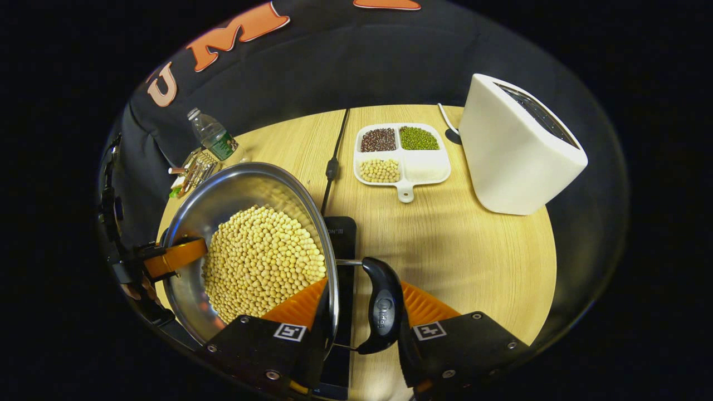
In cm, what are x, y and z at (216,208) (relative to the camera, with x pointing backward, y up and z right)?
(-17.0, -0.6, -17.7)

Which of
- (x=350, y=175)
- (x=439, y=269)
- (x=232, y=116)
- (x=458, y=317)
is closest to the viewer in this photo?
(x=458, y=317)

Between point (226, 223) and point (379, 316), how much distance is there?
0.673 feet

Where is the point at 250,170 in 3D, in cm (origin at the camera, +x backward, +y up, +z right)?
(-14.9, 3.8, -10.5)

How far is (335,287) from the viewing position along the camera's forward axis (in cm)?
9.6

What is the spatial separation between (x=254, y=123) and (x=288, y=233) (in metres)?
0.55

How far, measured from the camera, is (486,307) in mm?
161

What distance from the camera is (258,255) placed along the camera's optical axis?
157mm

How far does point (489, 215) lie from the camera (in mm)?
227

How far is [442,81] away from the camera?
1.028ft

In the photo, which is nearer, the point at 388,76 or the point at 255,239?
the point at 255,239

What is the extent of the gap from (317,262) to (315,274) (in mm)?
14

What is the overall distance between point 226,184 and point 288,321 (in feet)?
0.56

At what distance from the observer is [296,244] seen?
0.16 meters

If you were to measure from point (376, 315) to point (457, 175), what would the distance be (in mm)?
278

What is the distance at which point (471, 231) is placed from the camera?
22.3 cm

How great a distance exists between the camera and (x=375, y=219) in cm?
25.8

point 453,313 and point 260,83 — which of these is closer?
point 453,313

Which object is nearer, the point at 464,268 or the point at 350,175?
the point at 464,268

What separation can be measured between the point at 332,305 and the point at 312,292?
0.093 ft

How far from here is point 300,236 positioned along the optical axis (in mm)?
164

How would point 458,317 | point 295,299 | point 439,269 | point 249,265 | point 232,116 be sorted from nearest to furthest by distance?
point 458,317, point 295,299, point 249,265, point 439,269, point 232,116

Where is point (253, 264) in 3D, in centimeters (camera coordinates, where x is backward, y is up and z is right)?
(-15.1, -7.1, -10.8)
